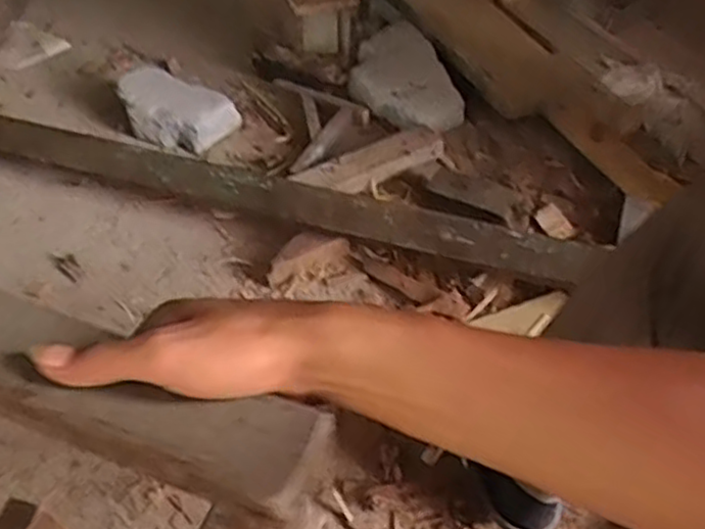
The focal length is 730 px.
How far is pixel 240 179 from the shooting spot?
3.533ft

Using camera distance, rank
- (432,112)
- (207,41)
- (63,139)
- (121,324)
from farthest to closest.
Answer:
(207,41) → (432,112) → (63,139) → (121,324)

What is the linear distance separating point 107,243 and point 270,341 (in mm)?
862

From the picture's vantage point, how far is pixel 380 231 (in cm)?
102.6

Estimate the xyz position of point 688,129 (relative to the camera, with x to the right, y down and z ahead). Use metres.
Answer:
(0.569, -0.230, 1.230)

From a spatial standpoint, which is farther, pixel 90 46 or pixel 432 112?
pixel 90 46

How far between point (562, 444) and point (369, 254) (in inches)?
30.44

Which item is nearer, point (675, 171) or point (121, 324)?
point (121, 324)

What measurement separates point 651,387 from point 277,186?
80.4 centimetres

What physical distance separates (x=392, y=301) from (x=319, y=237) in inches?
5.73

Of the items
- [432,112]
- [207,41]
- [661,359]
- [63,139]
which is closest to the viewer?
[661,359]

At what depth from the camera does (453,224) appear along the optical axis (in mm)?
995

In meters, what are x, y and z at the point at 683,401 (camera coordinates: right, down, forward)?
(0.140, 0.058, 0.308)

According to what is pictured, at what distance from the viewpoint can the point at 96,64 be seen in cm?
144.7

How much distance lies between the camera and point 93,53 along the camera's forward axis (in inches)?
58.20

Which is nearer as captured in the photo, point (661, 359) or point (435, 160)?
point (661, 359)

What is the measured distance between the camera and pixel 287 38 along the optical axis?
1428mm

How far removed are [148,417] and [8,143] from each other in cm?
102.2

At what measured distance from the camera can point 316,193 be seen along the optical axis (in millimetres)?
1048

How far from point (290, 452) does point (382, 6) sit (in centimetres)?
128.8

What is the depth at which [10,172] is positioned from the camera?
122.6 centimetres

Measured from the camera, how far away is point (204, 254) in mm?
1096

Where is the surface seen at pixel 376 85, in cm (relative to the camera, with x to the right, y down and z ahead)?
(4.3, -32.2, 130.1)
